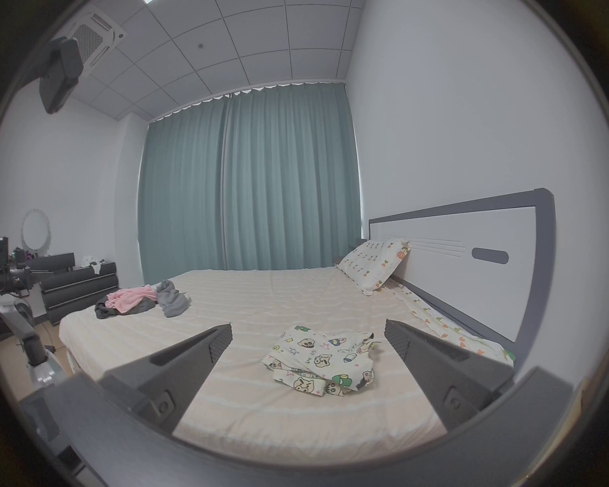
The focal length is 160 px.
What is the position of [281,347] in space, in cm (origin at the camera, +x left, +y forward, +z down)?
(6.3, 41.8, 29.3)

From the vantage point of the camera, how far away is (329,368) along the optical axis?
1.038 ft

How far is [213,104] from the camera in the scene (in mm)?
1769

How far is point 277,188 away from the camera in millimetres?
1868

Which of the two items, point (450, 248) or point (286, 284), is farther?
point (286, 284)

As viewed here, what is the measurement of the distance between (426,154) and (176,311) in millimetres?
1482

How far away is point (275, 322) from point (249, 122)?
2338 mm

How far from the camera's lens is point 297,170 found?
184.5 cm

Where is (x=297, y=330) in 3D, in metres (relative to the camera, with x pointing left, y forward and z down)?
(0.019, 0.497, 0.279)

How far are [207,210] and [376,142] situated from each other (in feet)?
6.673

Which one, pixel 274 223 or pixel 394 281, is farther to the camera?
pixel 274 223

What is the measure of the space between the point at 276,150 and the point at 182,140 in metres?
1.506

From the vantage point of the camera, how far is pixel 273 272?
1.512 meters

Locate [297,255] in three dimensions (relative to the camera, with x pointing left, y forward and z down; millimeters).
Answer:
(81, 1930, 133)

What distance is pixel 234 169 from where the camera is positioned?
184.0 cm

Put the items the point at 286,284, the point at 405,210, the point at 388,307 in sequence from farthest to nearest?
the point at 286,284 > the point at 405,210 > the point at 388,307

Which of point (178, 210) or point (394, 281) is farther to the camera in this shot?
point (178, 210)

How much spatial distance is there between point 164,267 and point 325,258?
7.658 ft

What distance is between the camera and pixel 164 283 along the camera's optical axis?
2.748 ft

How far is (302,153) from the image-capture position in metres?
1.834

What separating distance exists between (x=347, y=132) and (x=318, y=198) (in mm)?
964

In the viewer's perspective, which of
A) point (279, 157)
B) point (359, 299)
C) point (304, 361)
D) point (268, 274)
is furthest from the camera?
point (279, 157)

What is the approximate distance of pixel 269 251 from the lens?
1919 mm
